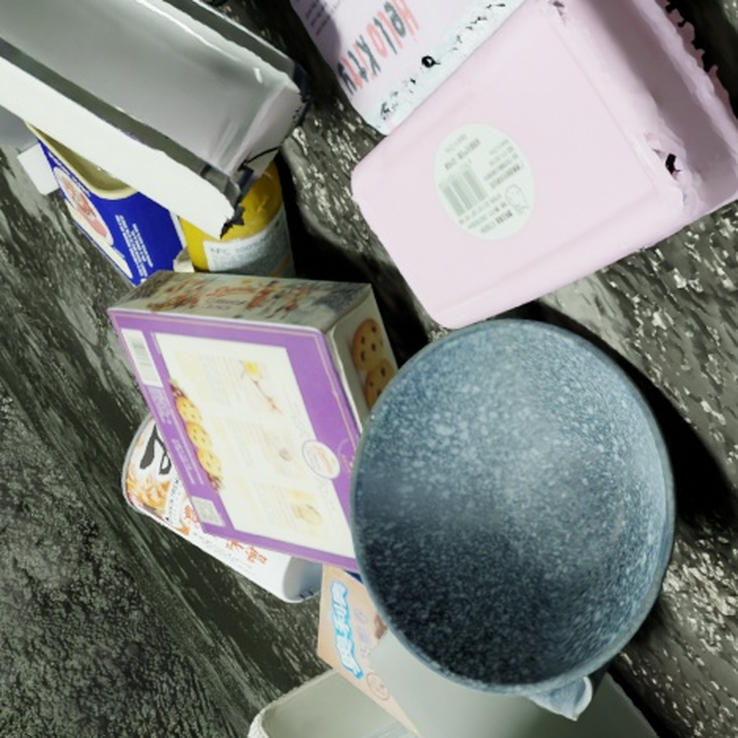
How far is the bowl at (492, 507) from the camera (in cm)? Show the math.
Endpoints: (511, 319), (511, 695)
True size ≈ 14.2 cm
Size in pixels = 695 − 319 = 376 px
Focal length ≈ 1440 px
Depth = focal length × true size ÷ size in pixels = 1440 × 14.2 ÷ 376 = 54.4 cm
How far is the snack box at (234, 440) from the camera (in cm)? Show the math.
Endpoints: (251, 276), (253, 545)
True size ≈ 13.1 cm
Size in pixels = √((253 − 251)² + (545 − 276)²) = 269 px
Depth = focal length × true size ÷ size in pixels = 1440 × 13.1 ÷ 269 = 70.1 cm
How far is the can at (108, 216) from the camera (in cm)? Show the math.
Endpoints: (35, 129), (165, 270)
True size ≈ 11.5 cm
Size in pixels = √((165 − 35)² + (270 − 129)²) = 192 px
Depth = focal length × true size ÷ size in pixels = 1440 × 11.5 ÷ 192 = 86.2 cm
